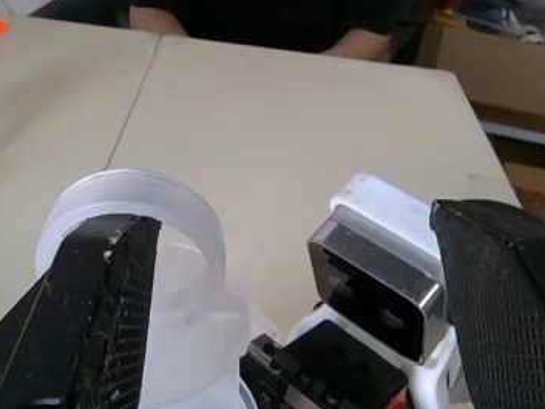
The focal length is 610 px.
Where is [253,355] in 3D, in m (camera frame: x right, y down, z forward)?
(-0.007, 0.052, 0.214)

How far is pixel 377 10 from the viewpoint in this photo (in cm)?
109.3

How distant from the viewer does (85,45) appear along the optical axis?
744 mm

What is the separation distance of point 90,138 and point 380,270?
0.460m

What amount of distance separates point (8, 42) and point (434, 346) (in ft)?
2.276

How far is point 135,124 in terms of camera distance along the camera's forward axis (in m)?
0.609

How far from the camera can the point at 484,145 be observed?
0.679 m

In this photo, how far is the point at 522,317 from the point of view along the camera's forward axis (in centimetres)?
7.5

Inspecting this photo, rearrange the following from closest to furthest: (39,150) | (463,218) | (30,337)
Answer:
1. (30,337)
2. (463,218)
3. (39,150)

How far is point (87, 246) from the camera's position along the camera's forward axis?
0.250 feet

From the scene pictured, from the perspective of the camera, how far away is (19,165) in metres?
0.527

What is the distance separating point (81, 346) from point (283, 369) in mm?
148

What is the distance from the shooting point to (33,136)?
56.4 centimetres

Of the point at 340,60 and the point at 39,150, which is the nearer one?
the point at 39,150

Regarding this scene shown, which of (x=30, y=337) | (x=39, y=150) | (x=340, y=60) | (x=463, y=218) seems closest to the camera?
(x=30, y=337)

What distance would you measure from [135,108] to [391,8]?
648 mm

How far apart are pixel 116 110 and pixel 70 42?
0.592 feet

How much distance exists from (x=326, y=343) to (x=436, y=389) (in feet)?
0.131

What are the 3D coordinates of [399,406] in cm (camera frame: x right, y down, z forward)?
(4.1, 6.6, 20.5)

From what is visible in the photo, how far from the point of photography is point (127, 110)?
0.630 m

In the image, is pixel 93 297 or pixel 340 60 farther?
pixel 340 60

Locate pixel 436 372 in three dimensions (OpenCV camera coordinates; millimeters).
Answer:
(55, 56, 209)
